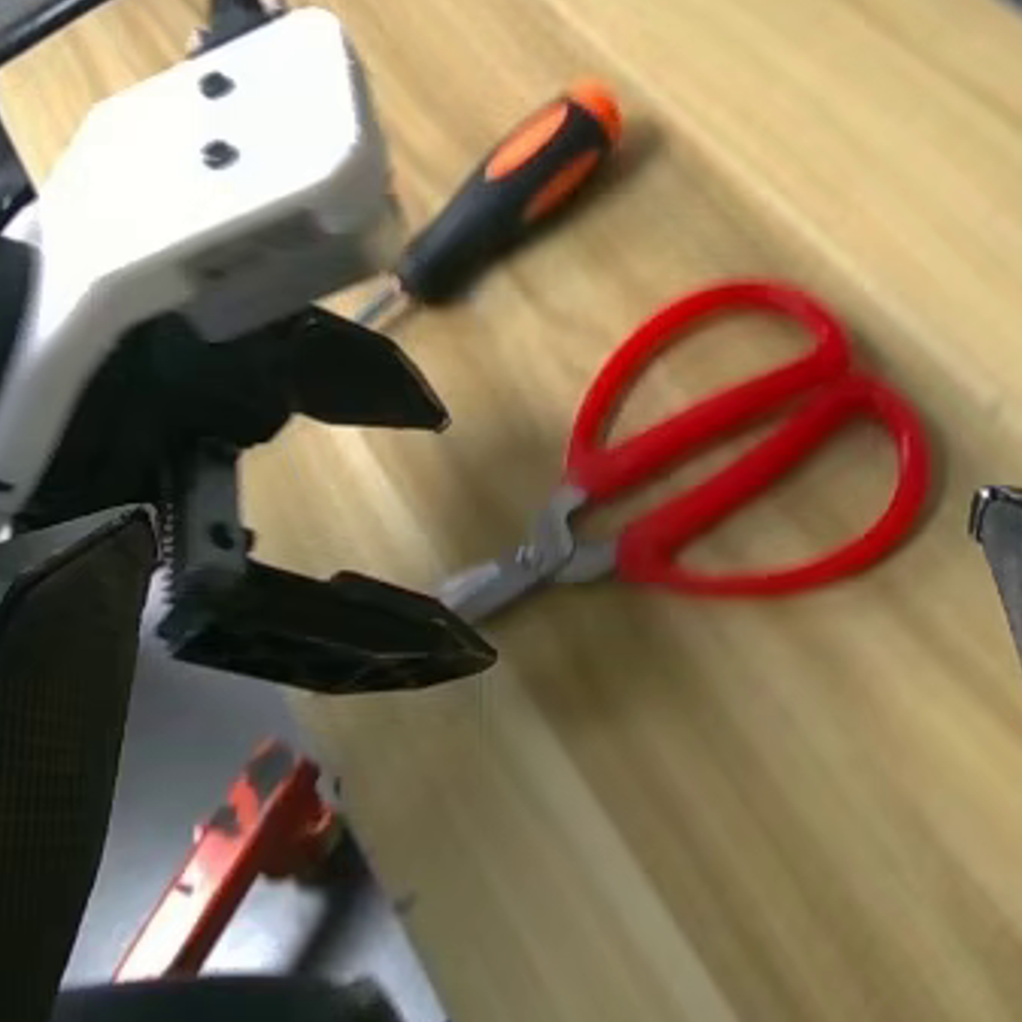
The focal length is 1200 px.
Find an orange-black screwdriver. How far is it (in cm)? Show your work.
Location: (489, 201)
Edges: (465, 184), (517, 242)
Size in pixels = sqrt((517 - 465)^2 + (242 - 184)^2) = 78 px
True size: about 2.4 cm
Depth = focal length * true size / size in pixels = 1200 * 2.4 / 78 = 36.9 cm
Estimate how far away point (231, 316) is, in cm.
20.4
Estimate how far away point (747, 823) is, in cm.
26.7
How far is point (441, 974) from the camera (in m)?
0.268
